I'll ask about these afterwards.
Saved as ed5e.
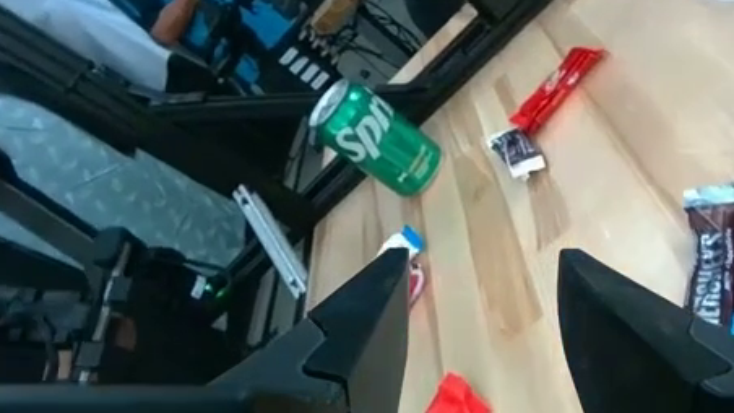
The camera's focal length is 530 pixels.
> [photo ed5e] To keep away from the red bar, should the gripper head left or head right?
left
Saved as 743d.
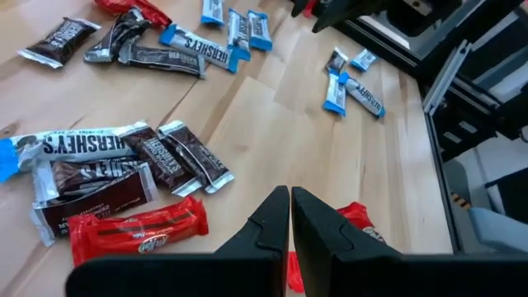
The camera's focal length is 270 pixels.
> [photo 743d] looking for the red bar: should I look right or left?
left
